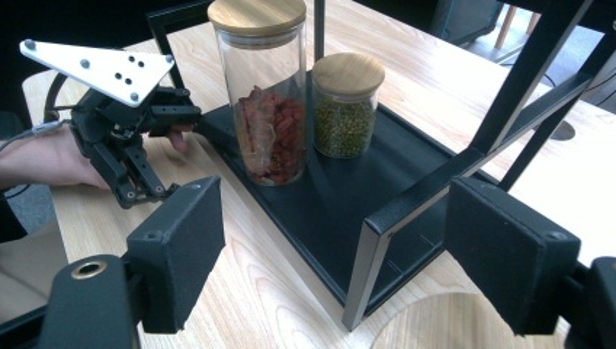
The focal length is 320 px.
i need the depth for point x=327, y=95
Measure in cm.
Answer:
~28.5 cm.
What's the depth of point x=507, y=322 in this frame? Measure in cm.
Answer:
~7.2 cm.
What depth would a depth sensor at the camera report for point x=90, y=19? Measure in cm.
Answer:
~79.3 cm.
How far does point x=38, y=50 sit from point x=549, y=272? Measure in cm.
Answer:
~27.1 cm.
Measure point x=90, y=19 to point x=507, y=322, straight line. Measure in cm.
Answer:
~102.6 cm.
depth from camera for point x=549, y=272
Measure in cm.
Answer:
~6.3 cm.
